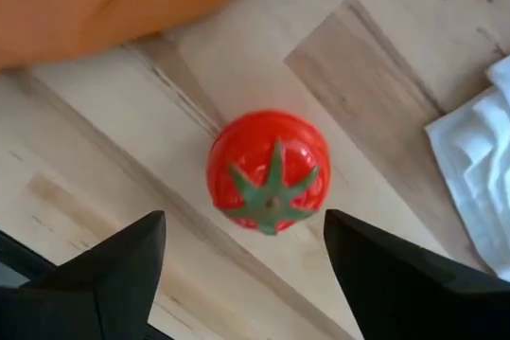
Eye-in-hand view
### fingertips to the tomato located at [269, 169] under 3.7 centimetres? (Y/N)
Y.

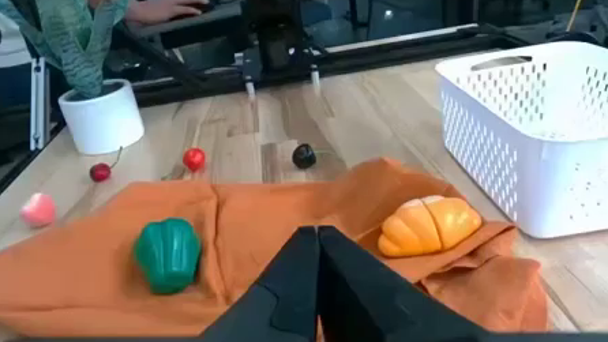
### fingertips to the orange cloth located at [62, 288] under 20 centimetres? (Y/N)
N.

